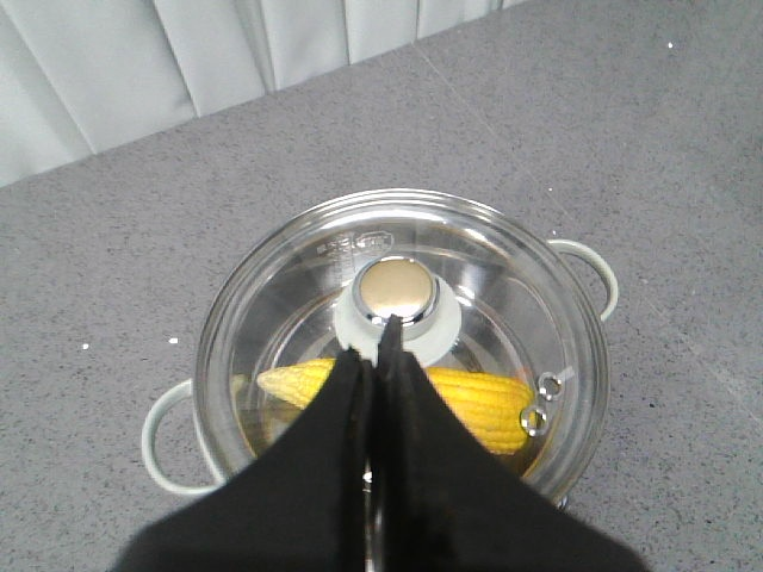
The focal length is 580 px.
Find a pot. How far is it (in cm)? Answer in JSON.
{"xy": [489, 298], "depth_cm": 41.6}
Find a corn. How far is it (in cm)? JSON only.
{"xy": [489, 402], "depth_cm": 35.9}
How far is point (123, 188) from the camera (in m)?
0.610
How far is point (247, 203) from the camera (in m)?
0.593
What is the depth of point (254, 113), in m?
0.668
